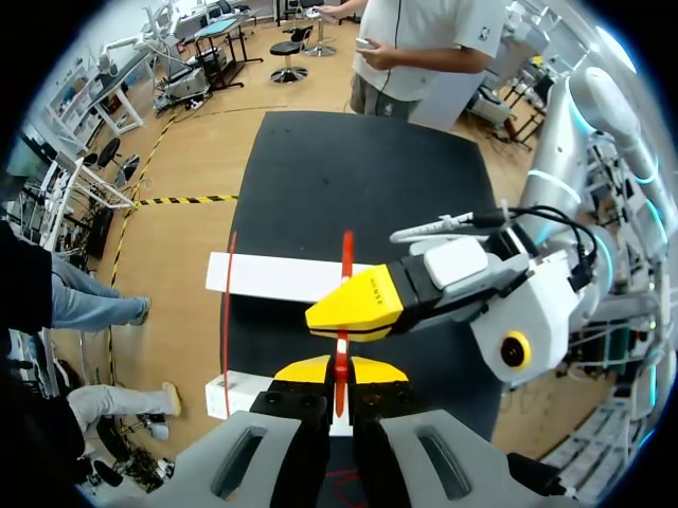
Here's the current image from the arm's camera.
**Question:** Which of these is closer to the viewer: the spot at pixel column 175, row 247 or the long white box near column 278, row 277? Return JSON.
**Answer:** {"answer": "long white box near column 278, row 277"}

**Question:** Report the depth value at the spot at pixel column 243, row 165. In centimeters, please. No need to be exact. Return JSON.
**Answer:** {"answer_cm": 133}

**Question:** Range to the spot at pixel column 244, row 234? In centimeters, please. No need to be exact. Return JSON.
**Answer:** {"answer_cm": 44}

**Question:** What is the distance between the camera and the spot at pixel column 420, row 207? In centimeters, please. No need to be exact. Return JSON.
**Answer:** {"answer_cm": 50}

